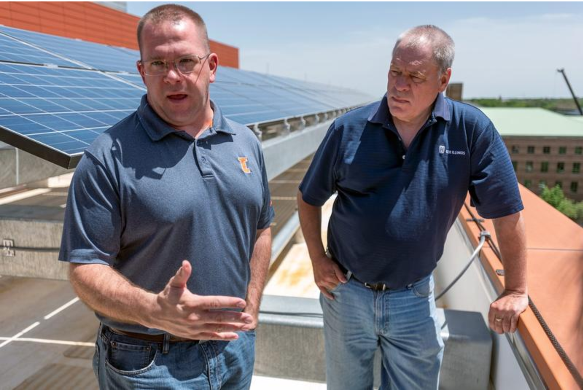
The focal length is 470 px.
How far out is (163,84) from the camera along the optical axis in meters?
1.70

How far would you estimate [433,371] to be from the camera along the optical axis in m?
2.27

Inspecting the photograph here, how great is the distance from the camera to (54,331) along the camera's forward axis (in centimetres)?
563

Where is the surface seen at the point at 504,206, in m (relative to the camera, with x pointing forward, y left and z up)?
(2.07, -0.94, -0.05)

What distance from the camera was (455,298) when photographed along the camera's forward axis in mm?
4707

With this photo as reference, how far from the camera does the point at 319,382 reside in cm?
353

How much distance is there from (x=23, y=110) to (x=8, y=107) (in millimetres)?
85

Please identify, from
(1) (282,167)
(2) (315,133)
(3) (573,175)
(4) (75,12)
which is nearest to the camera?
(1) (282,167)

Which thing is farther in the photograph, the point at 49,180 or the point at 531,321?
the point at 49,180

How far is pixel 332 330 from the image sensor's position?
2369 mm

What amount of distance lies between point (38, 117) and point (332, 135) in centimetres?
208

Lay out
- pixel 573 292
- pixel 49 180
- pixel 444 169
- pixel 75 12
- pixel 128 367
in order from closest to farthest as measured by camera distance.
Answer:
pixel 128 367
pixel 444 169
pixel 573 292
pixel 49 180
pixel 75 12

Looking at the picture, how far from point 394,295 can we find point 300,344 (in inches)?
58.9

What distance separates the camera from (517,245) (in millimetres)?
2109

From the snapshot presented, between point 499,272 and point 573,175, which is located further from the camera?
point 573,175

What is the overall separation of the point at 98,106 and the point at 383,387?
127 inches

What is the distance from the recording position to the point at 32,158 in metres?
3.75

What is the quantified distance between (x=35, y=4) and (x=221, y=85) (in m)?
10.1

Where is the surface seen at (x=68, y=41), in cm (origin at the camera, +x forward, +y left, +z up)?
(838, 401, 276)

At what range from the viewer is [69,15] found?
17.2m

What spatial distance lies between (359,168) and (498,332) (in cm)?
106

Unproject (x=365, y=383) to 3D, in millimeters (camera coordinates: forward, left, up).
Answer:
(2395, -377, -968)

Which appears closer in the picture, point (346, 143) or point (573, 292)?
point (346, 143)
